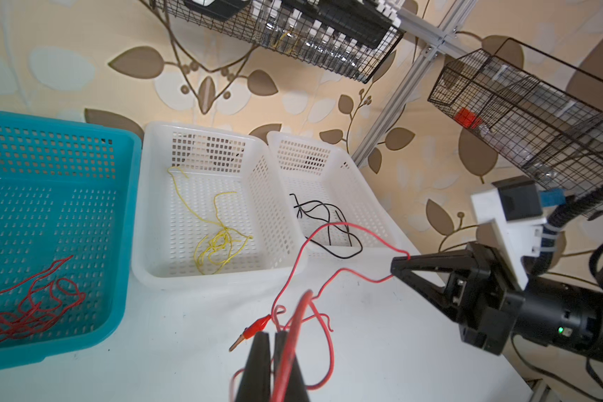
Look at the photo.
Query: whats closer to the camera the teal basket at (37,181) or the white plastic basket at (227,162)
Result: the teal basket
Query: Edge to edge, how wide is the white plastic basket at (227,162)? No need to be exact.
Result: 260 millimeters
